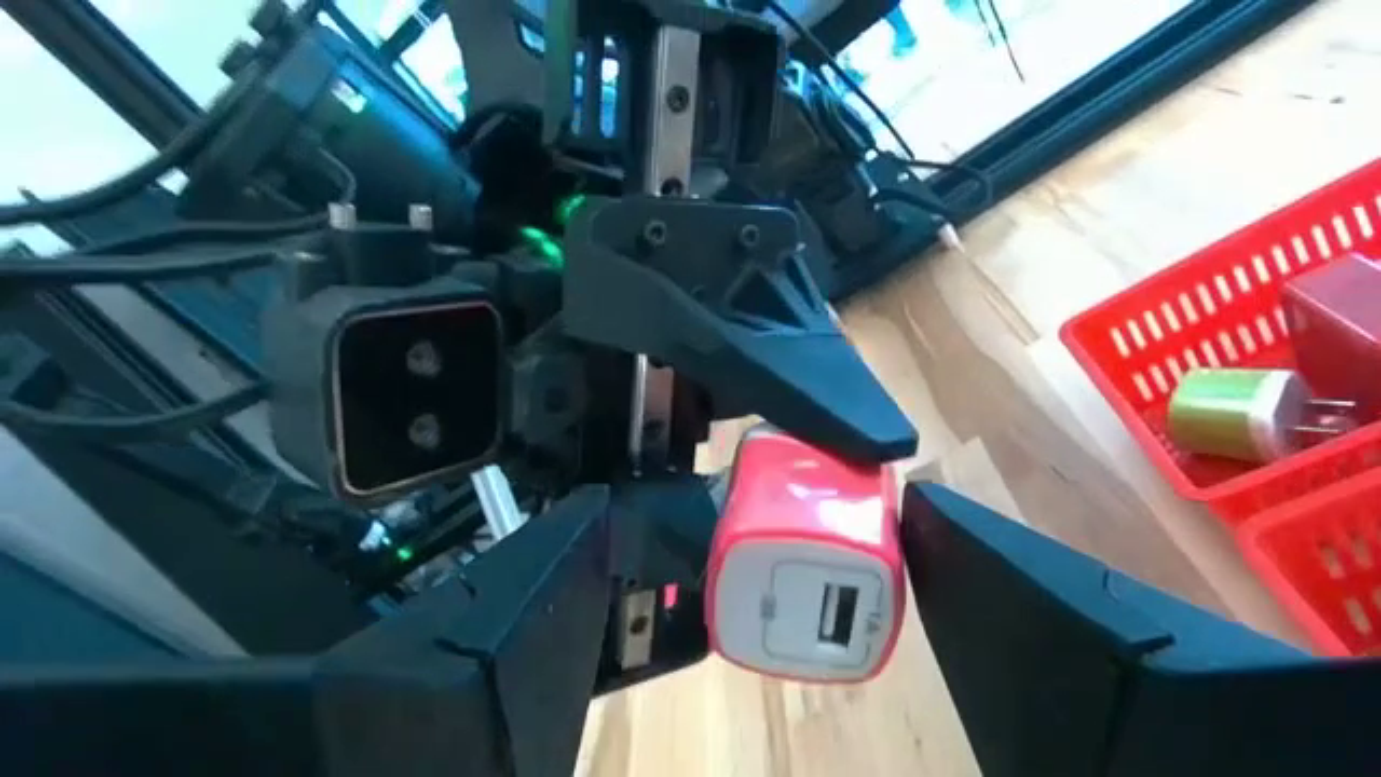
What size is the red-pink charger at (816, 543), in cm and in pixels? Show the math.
True size: about 3.6 cm
Edges: (783, 676), (838, 461)
Apparent size = sqrt((838 - 783)^2 + (676 - 461)^2) = 222 px
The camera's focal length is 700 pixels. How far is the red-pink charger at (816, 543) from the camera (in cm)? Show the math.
Depth = focal length * true size / apparent size = 700 * 3.6 / 222 = 11.4 cm
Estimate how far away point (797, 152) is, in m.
0.491
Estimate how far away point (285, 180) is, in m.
0.197
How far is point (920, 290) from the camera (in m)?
0.506
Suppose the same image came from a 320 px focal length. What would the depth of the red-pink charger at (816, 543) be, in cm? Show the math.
Depth = focal length * true size / apparent size = 320 * 3.6 / 222 = 5.2 cm
